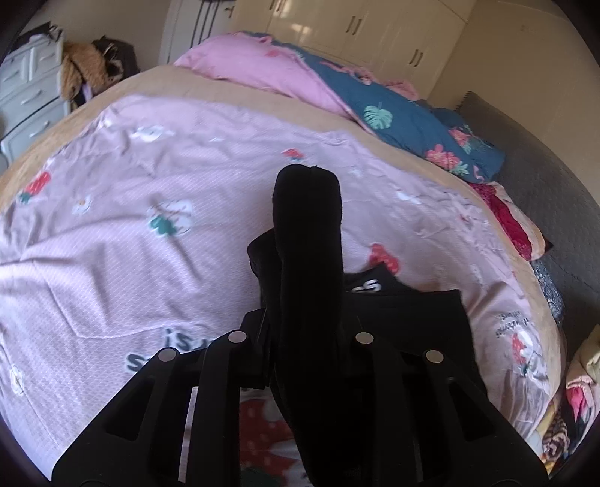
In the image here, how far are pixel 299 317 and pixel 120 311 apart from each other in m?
0.19

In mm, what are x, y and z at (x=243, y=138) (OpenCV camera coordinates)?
(-110, -196, 413)

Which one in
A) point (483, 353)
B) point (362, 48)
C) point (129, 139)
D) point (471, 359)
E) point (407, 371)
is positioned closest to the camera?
point (407, 371)

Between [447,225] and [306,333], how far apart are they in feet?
1.80

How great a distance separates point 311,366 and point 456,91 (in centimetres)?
288.1

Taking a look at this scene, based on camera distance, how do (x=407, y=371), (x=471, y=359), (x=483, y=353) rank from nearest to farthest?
(x=407, y=371) → (x=471, y=359) → (x=483, y=353)

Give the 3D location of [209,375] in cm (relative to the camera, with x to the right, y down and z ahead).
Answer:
(-2.8, 4.3, 5.9)

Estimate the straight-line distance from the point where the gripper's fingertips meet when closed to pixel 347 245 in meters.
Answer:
0.21

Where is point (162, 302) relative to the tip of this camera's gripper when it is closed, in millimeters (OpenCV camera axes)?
(-133, 27, 59)

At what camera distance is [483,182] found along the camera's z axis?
97.1 cm

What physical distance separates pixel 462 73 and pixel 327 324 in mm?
2950

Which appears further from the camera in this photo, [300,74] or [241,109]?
[300,74]

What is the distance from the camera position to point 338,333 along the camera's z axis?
81 millimetres

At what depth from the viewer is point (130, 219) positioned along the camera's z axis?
213 mm

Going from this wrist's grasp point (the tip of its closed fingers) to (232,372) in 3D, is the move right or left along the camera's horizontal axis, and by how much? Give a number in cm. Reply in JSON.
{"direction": "left", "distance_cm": 2.2}

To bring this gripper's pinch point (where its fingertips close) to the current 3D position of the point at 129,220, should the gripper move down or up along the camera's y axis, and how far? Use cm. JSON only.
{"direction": "up", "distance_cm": 5.6}

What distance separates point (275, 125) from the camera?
1.576 ft

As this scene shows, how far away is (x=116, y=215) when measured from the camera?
0.701 feet

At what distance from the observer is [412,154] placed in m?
0.86

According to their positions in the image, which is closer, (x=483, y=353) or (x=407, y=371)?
(x=407, y=371)

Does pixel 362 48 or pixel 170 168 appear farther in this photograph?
pixel 362 48

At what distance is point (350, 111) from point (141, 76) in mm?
895

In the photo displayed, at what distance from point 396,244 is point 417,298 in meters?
0.12

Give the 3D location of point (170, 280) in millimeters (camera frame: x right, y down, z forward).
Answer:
(-132, 42, 207)

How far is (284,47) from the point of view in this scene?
803 mm

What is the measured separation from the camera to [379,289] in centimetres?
28.5

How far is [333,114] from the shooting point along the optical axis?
843mm
